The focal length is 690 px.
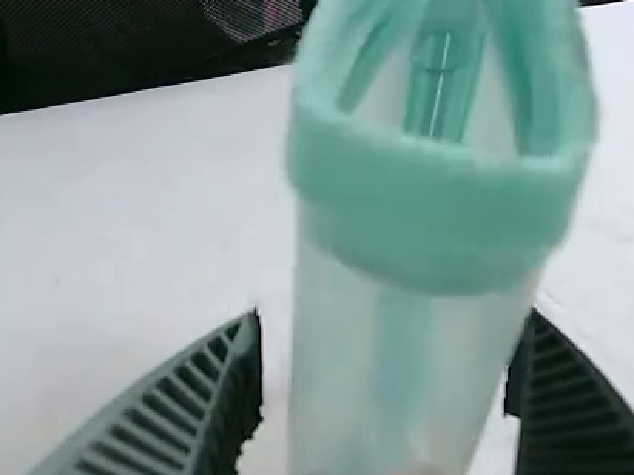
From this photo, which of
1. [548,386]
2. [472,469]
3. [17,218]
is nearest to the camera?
[548,386]

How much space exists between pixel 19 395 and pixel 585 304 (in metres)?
0.257

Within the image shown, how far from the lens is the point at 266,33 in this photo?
0.667 metres

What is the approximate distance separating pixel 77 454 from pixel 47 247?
298 millimetres

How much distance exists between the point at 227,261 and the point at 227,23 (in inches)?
14.15

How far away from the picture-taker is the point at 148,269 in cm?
35.7

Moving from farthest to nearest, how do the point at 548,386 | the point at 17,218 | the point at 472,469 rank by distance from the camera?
1. the point at 17,218
2. the point at 472,469
3. the point at 548,386

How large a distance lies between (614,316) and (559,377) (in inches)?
9.50

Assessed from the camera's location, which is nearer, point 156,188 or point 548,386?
point 548,386

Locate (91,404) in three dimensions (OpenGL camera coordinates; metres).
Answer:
(-0.095, -0.070, -0.298)

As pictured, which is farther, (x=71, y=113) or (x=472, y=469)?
(x=71, y=113)

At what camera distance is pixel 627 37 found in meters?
0.531

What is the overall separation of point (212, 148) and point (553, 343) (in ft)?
1.132

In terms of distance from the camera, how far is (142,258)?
1.191ft

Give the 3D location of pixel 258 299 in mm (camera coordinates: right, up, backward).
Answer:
(-28, -30, -338)

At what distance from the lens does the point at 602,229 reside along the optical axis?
1.210ft

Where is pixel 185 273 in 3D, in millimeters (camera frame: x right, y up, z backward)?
(-67, -18, -353)

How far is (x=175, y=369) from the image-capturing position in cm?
11.7

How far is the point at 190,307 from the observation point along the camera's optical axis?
0.336 m

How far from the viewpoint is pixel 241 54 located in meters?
0.674

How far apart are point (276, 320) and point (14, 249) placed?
0.500ft

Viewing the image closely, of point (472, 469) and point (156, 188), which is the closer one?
point (472, 469)

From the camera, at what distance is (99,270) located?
1.173ft
